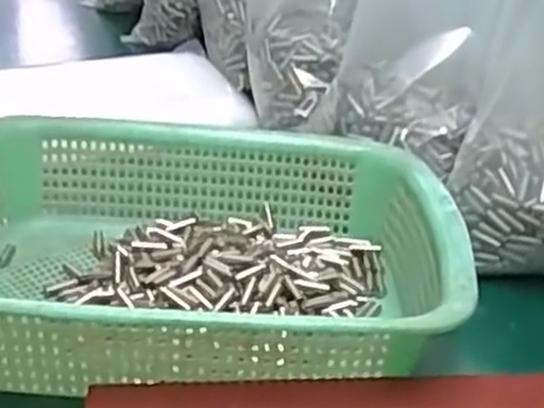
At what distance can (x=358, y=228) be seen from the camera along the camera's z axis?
0.557 meters

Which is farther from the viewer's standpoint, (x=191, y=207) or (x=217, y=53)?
(x=217, y=53)

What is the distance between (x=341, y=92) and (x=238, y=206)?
0.118m

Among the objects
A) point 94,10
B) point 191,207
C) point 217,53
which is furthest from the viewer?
point 94,10

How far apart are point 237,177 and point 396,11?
183mm

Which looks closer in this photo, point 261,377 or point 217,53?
point 261,377

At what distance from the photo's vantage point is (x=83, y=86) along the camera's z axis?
2.521ft

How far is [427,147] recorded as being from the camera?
1.882 ft

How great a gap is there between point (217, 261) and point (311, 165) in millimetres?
109

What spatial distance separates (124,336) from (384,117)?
28.1cm

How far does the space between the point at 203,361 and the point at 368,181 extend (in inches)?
8.42

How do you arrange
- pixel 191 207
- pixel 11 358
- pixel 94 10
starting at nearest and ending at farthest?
pixel 11 358 → pixel 191 207 → pixel 94 10

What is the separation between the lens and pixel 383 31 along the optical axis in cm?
62.4

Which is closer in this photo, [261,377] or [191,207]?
[261,377]

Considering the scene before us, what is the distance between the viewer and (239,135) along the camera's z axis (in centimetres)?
55.3

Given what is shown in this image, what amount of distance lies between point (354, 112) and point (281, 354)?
0.251 metres

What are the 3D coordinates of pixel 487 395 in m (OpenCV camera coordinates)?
(0.105, 0.093, 0.380)

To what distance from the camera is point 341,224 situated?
560 mm

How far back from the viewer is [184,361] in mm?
381

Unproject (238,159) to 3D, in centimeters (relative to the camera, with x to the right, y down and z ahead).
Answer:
(-2.3, -3.0, 55.4)

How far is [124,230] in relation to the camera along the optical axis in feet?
1.797

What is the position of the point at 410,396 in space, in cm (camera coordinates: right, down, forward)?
(6.7, 9.3, 38.0)

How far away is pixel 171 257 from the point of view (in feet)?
1.603
